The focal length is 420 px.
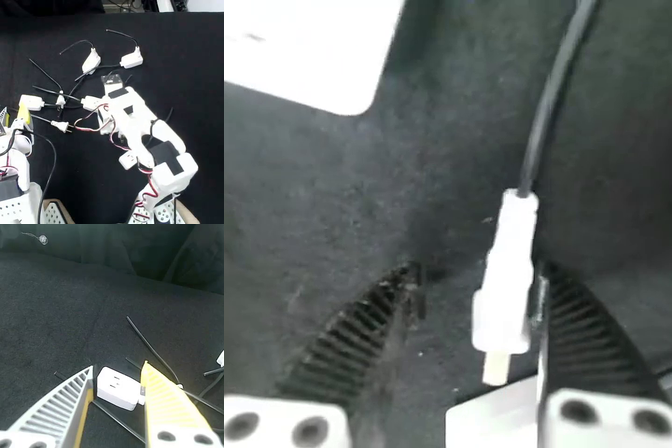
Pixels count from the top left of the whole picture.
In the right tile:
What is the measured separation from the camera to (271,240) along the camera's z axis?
0.384ft

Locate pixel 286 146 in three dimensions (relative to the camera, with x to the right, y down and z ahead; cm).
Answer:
(-3.8, -1.9, 10.2)

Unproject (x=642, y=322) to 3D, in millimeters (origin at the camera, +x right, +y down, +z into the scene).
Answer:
(59, 30, 129)

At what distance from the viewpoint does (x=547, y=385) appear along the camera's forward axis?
84mm

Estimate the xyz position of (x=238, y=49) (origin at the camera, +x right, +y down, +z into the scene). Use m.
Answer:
(-0.035, -0.029, 0.070)

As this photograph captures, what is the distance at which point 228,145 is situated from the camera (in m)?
0.102

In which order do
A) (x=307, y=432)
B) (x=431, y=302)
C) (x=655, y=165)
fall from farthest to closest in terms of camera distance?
1. (x=431, y=302)
2. (x=655, y=165)
3. (x=307, y=432)

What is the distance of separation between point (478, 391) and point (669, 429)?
85 millimetres

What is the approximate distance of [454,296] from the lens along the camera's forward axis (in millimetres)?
126

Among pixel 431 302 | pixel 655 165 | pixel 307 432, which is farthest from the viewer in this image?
pixel 431 302

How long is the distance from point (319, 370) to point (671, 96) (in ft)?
0.314

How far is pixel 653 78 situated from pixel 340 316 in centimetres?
8.9

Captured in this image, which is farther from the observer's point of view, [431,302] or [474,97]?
[431,302]

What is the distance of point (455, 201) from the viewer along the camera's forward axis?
108 millimetres

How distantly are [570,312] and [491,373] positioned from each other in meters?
0.027

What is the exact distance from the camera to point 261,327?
0.444 ft

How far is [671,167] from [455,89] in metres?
0.055

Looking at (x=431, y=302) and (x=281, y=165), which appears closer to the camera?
(x=281, y=165)

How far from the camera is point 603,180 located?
104 millimetres

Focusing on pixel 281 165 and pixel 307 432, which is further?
pixel 281 165

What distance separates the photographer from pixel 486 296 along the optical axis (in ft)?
0.351

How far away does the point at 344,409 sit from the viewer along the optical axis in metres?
0.080
